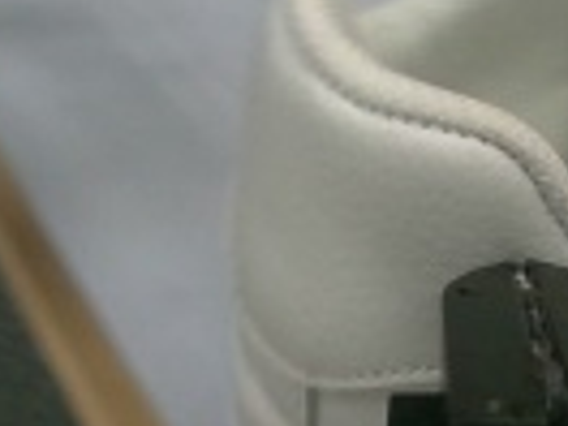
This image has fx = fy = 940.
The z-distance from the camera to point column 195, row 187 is 0.249 meters.
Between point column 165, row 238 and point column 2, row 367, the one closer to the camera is point column 165, row 238.
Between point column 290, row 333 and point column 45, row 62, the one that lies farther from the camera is point column 45, row 62.
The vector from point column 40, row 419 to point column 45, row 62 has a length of 0.748 meters.
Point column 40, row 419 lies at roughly 0.978 meters from the camera.
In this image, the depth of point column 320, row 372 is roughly 0.139 meters.
